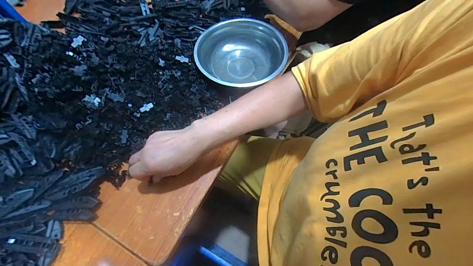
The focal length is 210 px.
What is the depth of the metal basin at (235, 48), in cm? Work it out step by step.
Endpoints: (193, 53), (288, 53)
Physical span: about 22.2 cm
Span in pixels = 288 - 193 = 95 px
Distance from the camera = focal length * physical span / span in pixels = 210 * 22.2 / 95 = 49.1 cm
